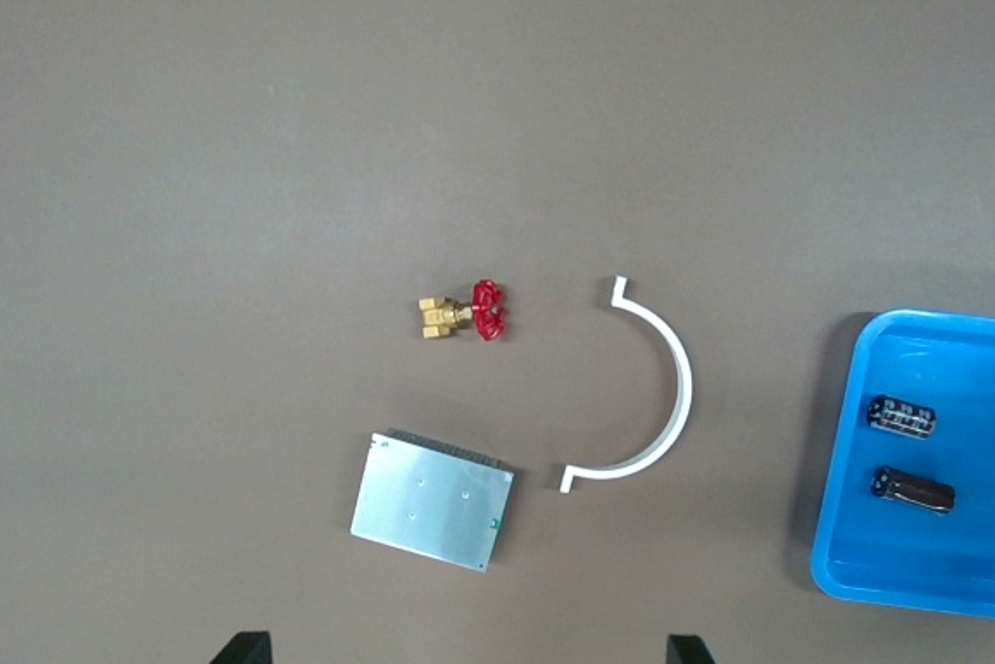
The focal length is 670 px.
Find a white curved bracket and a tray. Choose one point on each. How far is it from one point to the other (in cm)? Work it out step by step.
White curved bracket: at (680, 414), depth ≈ 59.1 cm
Tray: at (985, 371), depth ≈ 58.9 cm
Offset in the image plane ≈ 27.5 cm
Depth offset = 59.1 - 58.9 = 0.2 cm
Total distance = √(offset in the image plane² + depth offset²) = √(27.5² + 0.2²) = 27.5 cm
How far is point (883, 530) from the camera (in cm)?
62.0
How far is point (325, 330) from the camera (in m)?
0.617
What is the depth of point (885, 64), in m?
0.551
